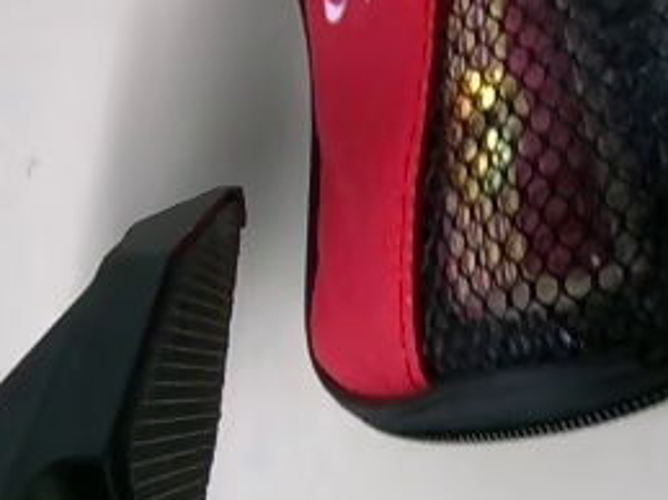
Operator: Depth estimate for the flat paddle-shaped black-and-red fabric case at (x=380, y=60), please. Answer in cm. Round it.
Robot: Roughly 18 cm.
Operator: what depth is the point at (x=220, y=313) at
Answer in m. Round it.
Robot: I'd say 0.12 m.
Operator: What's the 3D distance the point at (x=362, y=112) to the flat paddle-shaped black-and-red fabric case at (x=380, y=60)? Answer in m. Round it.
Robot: The distance is about 0.01 m.
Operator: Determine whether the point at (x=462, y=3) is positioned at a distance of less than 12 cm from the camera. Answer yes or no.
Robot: no
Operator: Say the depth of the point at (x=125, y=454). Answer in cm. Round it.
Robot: It's roughly 9 cm from the lens.
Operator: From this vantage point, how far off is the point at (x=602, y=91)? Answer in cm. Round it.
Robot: Roughly 14 cm from the viewpoint.
